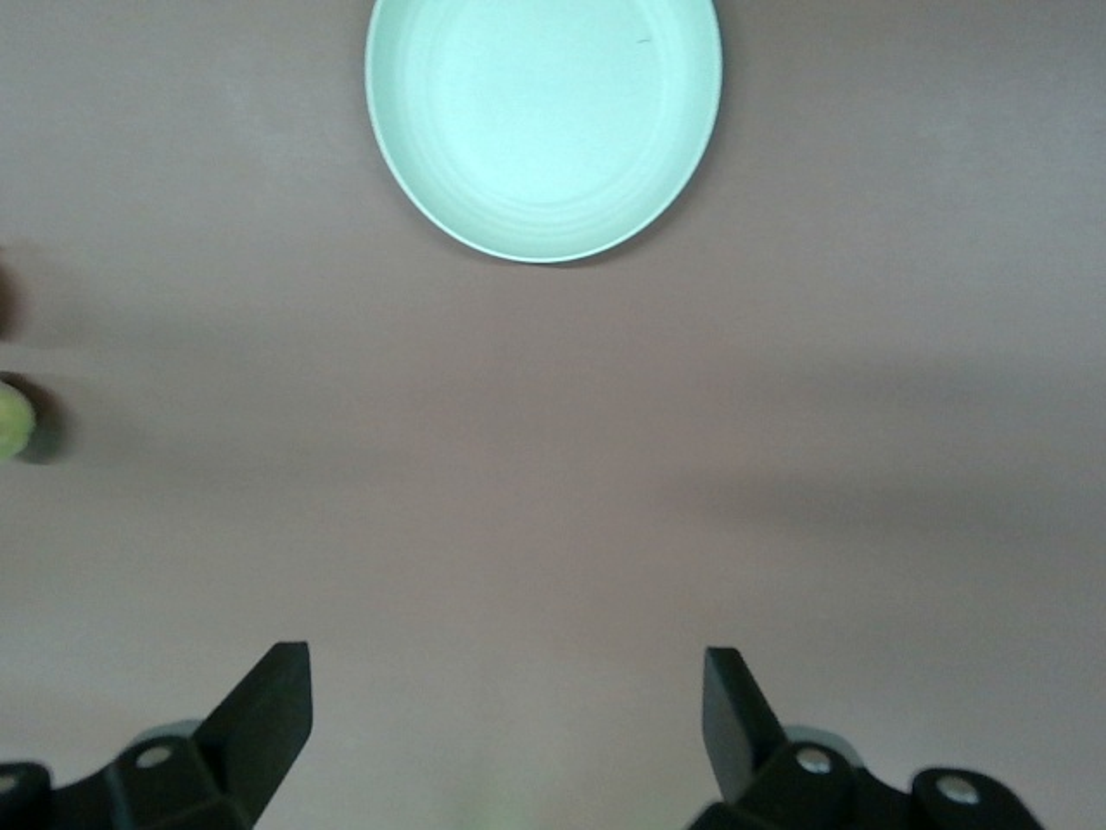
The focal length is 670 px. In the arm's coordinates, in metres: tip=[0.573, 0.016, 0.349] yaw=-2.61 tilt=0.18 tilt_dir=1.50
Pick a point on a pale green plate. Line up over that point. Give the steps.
Pale green plate: at (543, 128)
Where the gripper would land: (584, 377)
Offset right in the picture ~ -0.027 m
Offset up in the picture ~ 0.171 m
Picture right, in the arm's axes = (cos(yaw), sin(yaw)) = (cos(-2.61), sin(-2.61)) = (-0.862, -0.507)
Picture up, in the arm's axes = (-sin(yaw), cos(yaw)) = (0.507, -0.862)
Move = offset right * picture right + offset up * picture up = -0.027 * (-0.862, -0.507) + 0.171 * (0.507, -0.862) = (0.110, -0.134) m
New position = tip + move = (0.573, 0.016) + (0.110, -0.134) = (0.683, -0.118) m
Distance to move = sqrt(0.110**2 + (-0.134)**2) = 0.173 m
Lined up before moving (within 0.02 m)? 0.173 >= 0.02, so no
